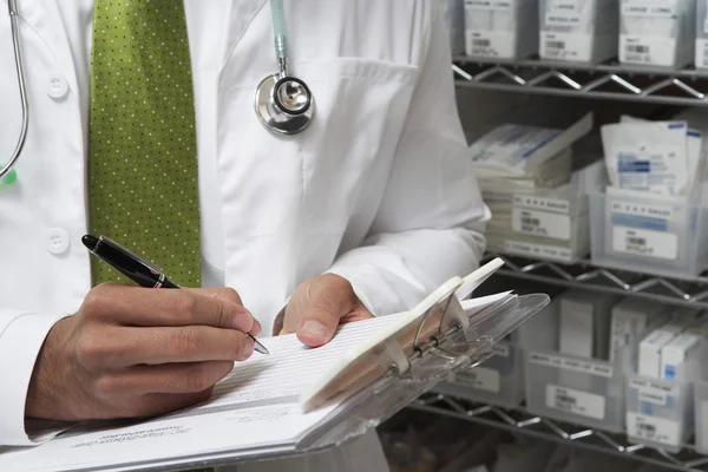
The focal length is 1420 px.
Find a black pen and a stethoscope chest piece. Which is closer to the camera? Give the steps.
Black pen: pixel (136, 268), depth ≈ 85.9 cm
Stethoscope chest piece: pixel (284, 104), depth ≈ 99.3 cm
Compare the depths: 85.9 < 99.3
Closer to the camera: black pen
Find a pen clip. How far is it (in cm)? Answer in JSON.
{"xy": [130, 255], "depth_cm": 85.4}
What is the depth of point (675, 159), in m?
1.25
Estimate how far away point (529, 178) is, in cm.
133.8
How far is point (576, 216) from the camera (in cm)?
131.7
